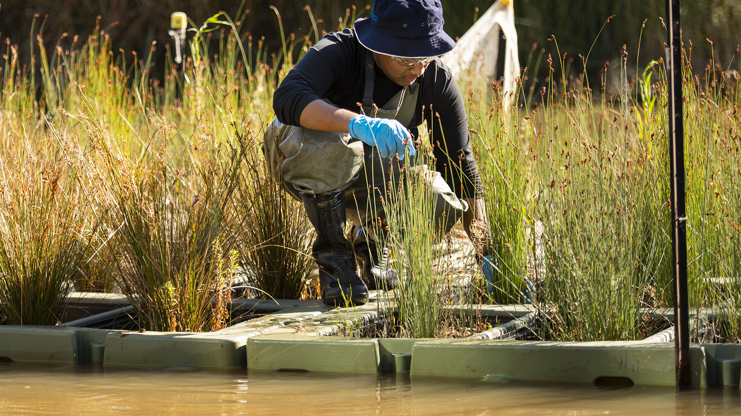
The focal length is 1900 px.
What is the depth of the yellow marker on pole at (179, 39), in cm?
903.1
